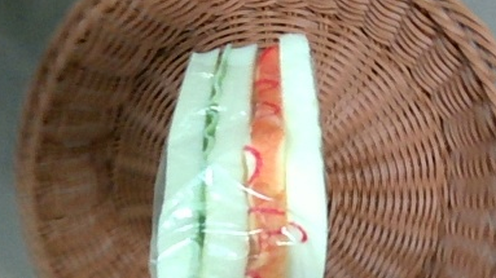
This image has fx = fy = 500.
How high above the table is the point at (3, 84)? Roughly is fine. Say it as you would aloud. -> zero centimetres
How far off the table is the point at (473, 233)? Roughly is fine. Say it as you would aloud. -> three centimetres
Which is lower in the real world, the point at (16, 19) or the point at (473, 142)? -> the point at (16, 19)
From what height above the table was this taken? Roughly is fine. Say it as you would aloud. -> thirty-two centimetres
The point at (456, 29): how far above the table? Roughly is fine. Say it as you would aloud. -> six centimetres
